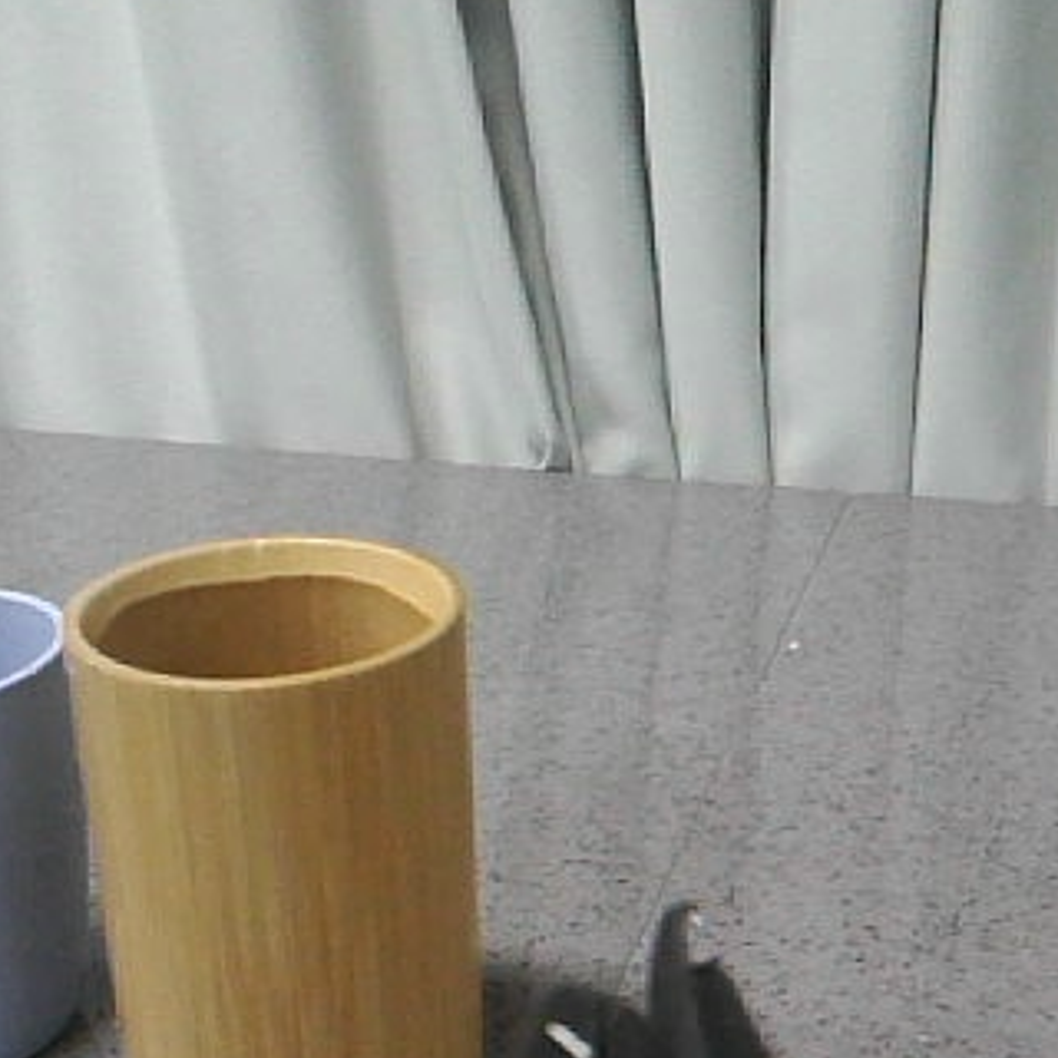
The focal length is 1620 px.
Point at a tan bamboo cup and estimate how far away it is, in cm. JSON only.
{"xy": [269, 682], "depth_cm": 30.6}
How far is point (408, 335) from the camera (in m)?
0.872
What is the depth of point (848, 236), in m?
0.774
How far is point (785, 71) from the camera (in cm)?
75.9
